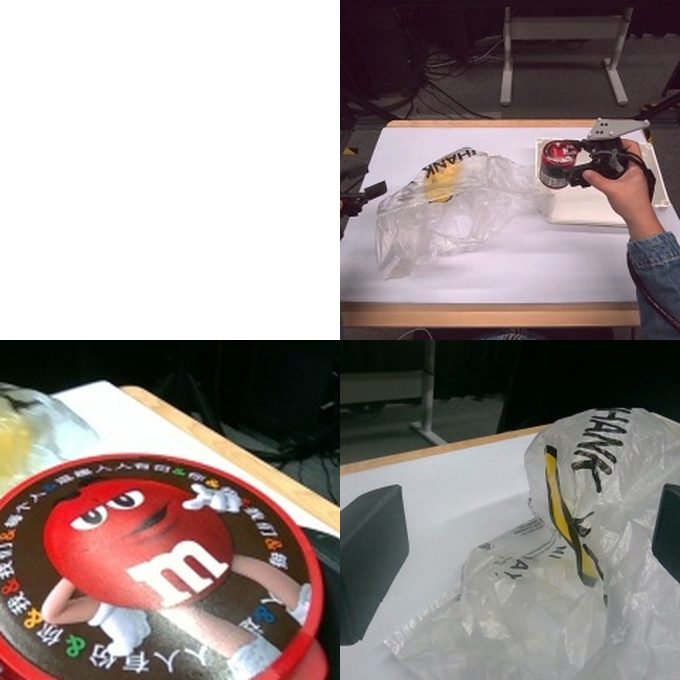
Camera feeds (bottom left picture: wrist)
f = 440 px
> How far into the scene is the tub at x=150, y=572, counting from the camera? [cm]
It's about 6cm away.
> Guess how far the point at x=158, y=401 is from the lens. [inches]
Its depth is about 24in.
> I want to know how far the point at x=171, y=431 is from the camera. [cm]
Estimated at 54cm.
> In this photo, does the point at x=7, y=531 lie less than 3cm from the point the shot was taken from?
No.
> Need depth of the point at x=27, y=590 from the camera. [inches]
The point at x=27, y=590 sits about 2in away.
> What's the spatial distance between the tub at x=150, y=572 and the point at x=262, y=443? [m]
Straight line: 1.71m.
